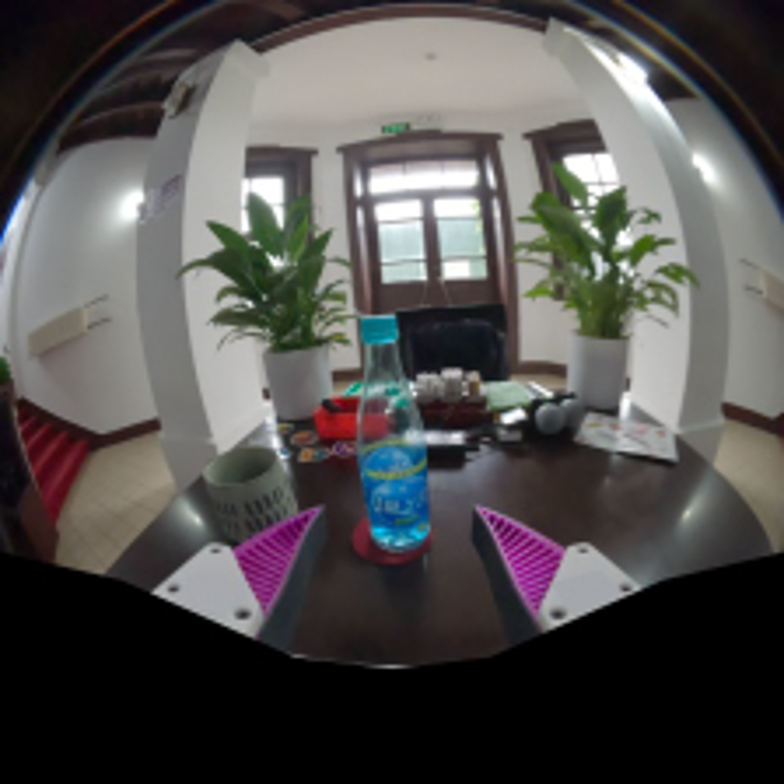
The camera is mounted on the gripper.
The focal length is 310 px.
<question>For a two-finger grasp, how wide is the bottle seen at 390,435 (centimetres)?</question>
<answer>6</answer>
<question>How far away does the bottle seen at 390,435 sit from the point where this was shot (centimetres)?</question>
<answer>25</answer>
